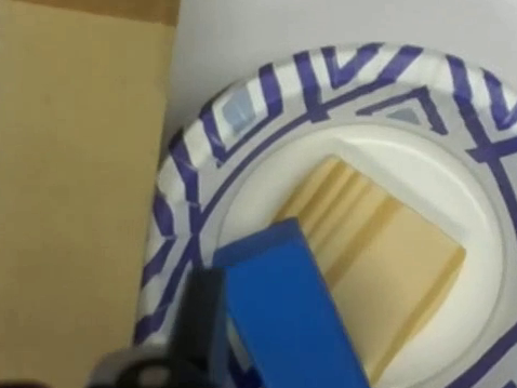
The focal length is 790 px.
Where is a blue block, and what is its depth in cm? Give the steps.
Pixel: (279, 304)
Edges: (247, 351), (336, 312)
Size in pixels = √((336 − 247)² + (351 − 312)²) = 97 px
Real size ≈ 3.1 cm
Depth = focal length × real size / size in pixels = 790 × 3.1 / 97 = 25.2 cm
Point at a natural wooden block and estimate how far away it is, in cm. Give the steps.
Pixel: (390, 261)
Edges: (286, 203), (426, 322)
Size in pixels = √((426 − 286)² + (322 − 203)²) = 184 px
Real size ≈ 6.5 cm
Depth = focal length × real size / size in pixels = 790 × 6.5 / 184 = 27.9 cm
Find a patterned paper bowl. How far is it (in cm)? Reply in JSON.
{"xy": [390, 106], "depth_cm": 25.2}
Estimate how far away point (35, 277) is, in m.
0.210
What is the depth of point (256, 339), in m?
0.251
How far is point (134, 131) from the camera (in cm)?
20.8
